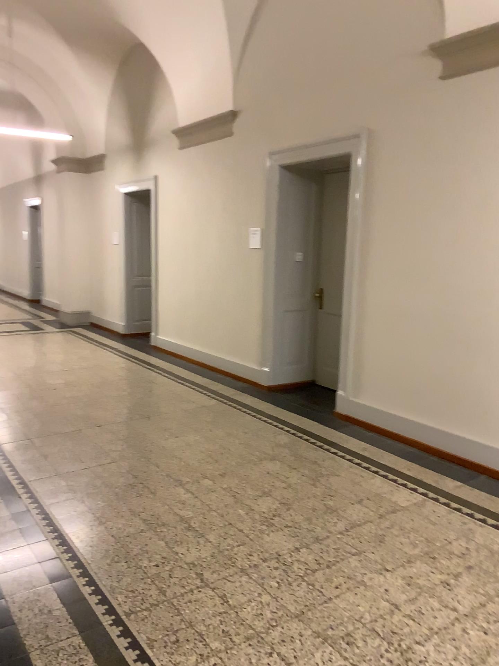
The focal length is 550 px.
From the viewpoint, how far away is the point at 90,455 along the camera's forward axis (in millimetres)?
4035

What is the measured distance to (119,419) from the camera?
4.89 m

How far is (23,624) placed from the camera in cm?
223

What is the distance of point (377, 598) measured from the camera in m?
2.47

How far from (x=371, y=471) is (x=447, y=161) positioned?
2.30 meters

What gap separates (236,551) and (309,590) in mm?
454

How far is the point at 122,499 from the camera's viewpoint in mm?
3348

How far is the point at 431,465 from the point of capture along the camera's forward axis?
399 centimetres

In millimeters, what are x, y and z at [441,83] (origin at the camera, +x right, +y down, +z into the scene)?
(1418, -1776, 4039)

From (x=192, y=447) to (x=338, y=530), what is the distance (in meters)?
1.52

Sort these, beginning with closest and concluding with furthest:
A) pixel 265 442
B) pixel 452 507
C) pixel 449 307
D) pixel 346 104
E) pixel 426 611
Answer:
pixel 426 611
pixel 452 507
pixel 449 307
pixel 265 442
pixel 346 104

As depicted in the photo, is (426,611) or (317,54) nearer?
(426,611)

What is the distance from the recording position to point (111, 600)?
2.41m

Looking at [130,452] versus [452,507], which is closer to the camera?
[452,507]

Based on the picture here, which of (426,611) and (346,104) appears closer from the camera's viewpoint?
(426,611)

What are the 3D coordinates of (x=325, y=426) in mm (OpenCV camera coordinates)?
(665, 878, 4793)

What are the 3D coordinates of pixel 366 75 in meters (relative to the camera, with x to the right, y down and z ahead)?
(0.99, -2.09, 4.61)

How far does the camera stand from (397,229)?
4.46m

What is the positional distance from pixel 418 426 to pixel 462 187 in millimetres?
1837

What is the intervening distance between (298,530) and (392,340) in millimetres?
2036

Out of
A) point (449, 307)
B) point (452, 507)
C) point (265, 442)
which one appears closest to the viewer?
point (452, 507)

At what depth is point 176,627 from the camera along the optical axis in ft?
7.43

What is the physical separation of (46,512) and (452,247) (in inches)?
128
